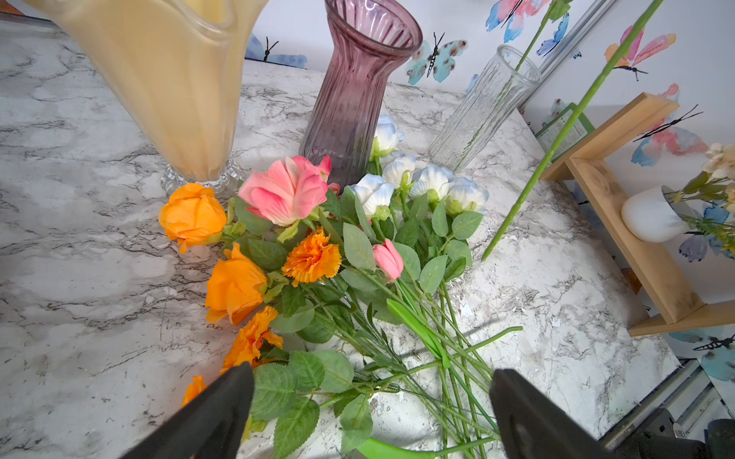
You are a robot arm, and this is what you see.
Say whether the arm needs to shift left or right to align with the orange rose located at (192,217).

Left

Calculate the gripper-frame translation, excluding approach, that aligns the gripper with the purple vase. Answer in centimetres.

Left 3.1 centimetres, up 7.7 centimetres

TCP to the pink tulip located at (284,193), side/vertical/depth components? Answer in centimetres.

Left 8.0 centimetres, up 1.1 centimetres, forward 16.7 centimetres

how far left-right is the orange marigold located at (315,259) relative to the hand
Answer in centimetres.

Left 5.4 centimetres

